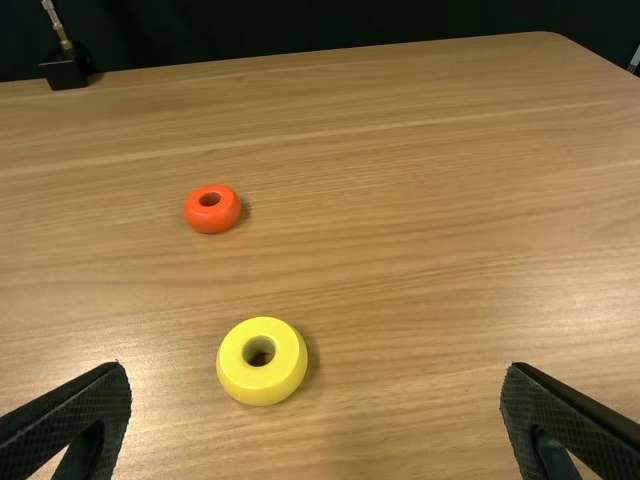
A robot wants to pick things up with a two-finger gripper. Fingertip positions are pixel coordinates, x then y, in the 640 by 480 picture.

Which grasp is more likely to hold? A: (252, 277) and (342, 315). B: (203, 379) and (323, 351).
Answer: B

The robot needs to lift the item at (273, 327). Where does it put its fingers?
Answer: [[201, 388], [323, 348]]

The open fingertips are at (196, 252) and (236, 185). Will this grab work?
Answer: Yes

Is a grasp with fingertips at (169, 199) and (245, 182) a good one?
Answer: No

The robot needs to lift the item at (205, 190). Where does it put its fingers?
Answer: [[173, 226], [255, 205]]

